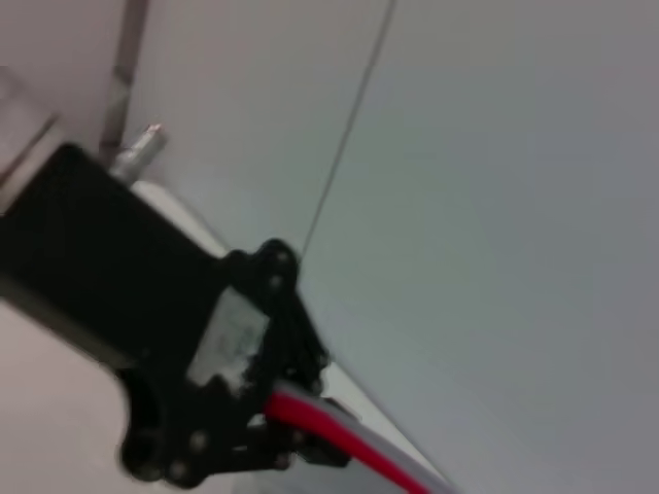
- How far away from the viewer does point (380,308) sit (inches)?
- Somewhere near 22.1 in.
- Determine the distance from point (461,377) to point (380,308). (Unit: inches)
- I'd say 3.8 in.
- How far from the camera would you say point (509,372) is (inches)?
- 18.7 in.
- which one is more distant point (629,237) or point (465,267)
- I'd go with point (465,267).
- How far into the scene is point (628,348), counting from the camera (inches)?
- About 15.9 in from the camera.
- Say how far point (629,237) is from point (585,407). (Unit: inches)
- About 4.9 in apart.
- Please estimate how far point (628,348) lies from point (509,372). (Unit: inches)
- Approximately 3.7 in.
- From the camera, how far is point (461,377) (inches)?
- 20.0 in or so.
